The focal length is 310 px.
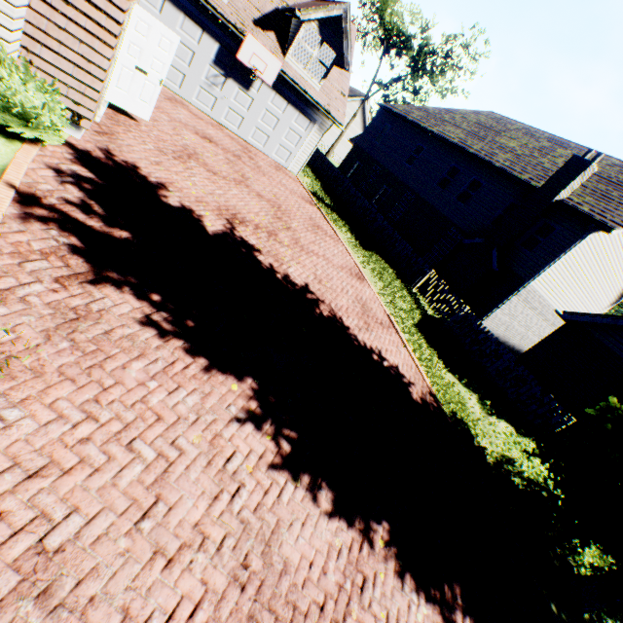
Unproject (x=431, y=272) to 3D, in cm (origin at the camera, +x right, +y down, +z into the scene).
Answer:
(590, -193, 1528)

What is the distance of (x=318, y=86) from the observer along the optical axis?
1533 cm

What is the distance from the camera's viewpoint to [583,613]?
287 inches

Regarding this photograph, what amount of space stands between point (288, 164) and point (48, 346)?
53.5 feet

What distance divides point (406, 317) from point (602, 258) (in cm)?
1112

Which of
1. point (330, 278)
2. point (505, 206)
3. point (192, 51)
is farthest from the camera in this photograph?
point (505, 206)

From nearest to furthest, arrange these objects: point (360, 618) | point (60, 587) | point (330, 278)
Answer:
1. point (60, 587)
2. point (360, 618)
3. point (330, 278)

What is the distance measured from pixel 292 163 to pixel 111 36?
1261cm

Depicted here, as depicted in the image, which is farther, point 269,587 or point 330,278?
point 330,278

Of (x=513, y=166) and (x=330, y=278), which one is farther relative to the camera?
(x=513, y=166)

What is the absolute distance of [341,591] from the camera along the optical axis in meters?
3.99

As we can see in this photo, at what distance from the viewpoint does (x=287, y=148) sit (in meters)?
16.7

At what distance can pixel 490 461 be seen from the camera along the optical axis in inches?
359

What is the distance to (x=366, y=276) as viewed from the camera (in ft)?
41.1

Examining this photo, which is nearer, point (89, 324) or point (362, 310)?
point (89, 324)

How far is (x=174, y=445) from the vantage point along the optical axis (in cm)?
378

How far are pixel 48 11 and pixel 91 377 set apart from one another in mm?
5995

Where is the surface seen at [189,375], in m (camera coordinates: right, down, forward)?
(-1.76, 0.92, 4.48)

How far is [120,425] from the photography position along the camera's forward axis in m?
3.53

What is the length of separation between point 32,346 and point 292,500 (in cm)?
371

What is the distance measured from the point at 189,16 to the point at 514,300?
18.6 metres

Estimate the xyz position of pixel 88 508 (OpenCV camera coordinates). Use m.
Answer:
(-2.11, 1.86, 2.94)

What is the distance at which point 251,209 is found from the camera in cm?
973
